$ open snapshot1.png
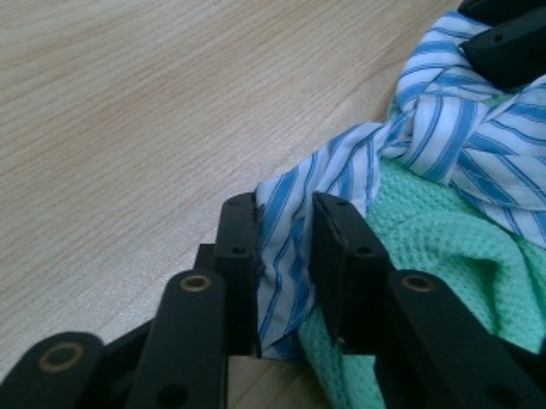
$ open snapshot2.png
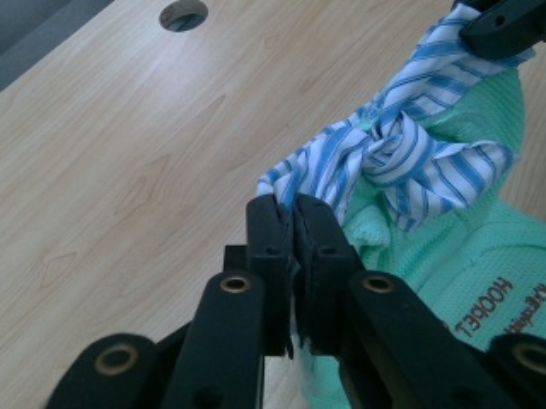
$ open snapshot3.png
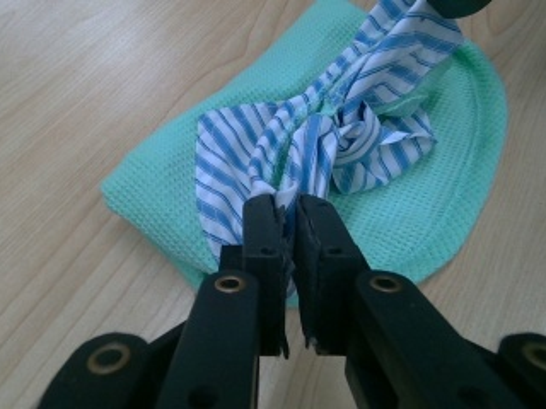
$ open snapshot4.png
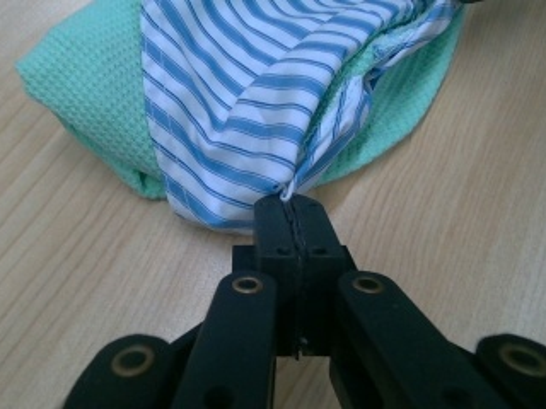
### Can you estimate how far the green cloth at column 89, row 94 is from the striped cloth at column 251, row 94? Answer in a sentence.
They're about 5.6 cm apart.

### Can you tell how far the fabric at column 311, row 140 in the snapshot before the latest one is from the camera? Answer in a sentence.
I'd estimate 13.9 cm.

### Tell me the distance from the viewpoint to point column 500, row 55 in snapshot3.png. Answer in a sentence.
It's 20.8 cm away.

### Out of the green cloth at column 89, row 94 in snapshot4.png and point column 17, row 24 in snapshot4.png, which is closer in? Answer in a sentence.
The green cloth at column 89, row 94 in snapshot4.png is in front.

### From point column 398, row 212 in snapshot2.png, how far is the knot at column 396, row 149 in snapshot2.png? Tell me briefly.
Just about 2.6 cm.

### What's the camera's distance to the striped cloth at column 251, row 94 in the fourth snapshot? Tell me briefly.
11.0 cm or so.

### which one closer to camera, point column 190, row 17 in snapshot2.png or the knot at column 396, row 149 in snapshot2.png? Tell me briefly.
The knot at column 396, row 149 in snapshot2.png, I think.

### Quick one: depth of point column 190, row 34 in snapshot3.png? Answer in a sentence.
I'd say 22.0 cm.

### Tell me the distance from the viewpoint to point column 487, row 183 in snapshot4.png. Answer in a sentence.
Point column 487, row 183 in snapshot4.png sits about 13.5 cm away.

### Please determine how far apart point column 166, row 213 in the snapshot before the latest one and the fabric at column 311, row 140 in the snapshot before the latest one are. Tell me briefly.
Approximately 6.2 cm.

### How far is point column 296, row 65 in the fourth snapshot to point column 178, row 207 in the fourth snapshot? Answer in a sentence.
I get 5.8 cm.

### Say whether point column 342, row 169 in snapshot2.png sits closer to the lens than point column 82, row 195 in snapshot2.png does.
yes

